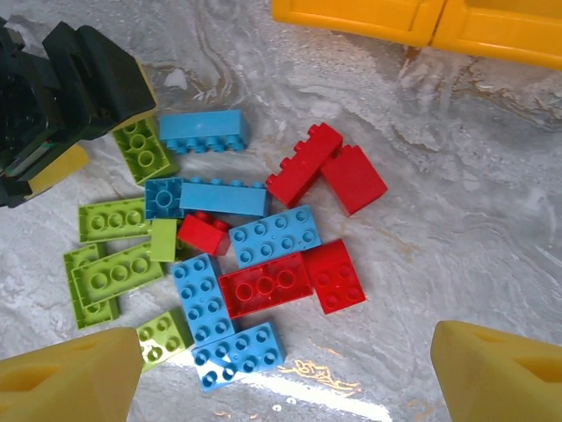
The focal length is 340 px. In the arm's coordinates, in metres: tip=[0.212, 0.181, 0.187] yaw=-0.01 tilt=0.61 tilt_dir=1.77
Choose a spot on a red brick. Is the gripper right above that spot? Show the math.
Red brick: at (265, 288)
Where the gripper would land: (317, 293)
Gap right in the image ≈ -0.038 m
Gap up in the image ≈ 0.004 m
Image right, in the arm's axes = (cos(yaw), sin(yaw)) = (cos(-0.01), sin(-0.01)) = (1.000, -0.010)
Image up, in the arm's axes = (-sin(yaw), cos(yaw)) = (0.010, 1.000)
Move = gap right × image right + gap up × image up = -0.038 × (1.000, -0.010) + 0.004 × (0.010, 1.000) = (-0.038, 0.004) m
New position = tip + move = (0.212, 0.181) + (-0.038, 0.004) = (0.174, 0.185) m
Distance to move = √((-0.038)² + 0.004²) = 0.038 m
Lined up (within 0.02 m)? 0.038 ≥ 0.02, so no
